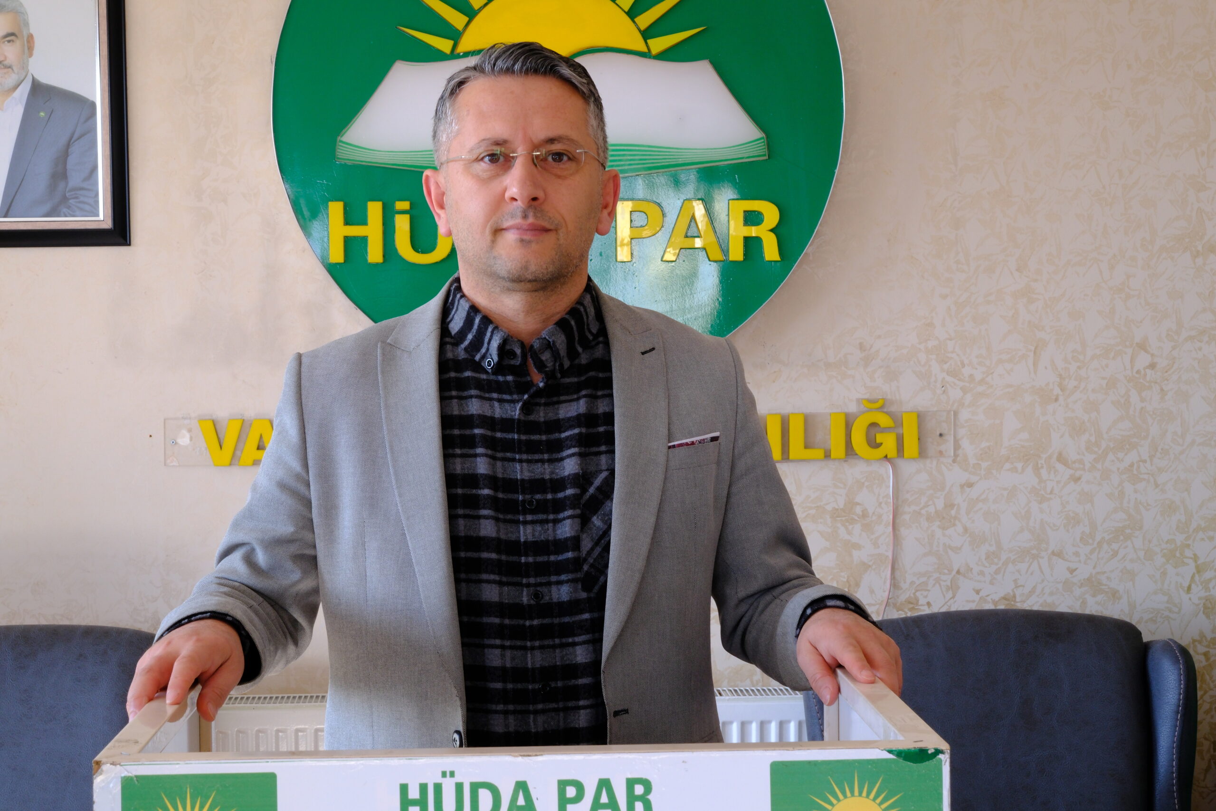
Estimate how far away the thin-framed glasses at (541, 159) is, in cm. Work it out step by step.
Endpoints: (444, 161), (597, 159)
Physical size ≈ 15.0 cm
Size in the image = √((597 − 444)² + (161 − 159)²) = 153 px
Focal length ≈ 2160 px
Distance from the camera = focal length × physical size ÷ size in the image = 2160 × 15.0 ÷ 153 = 211.8 cm
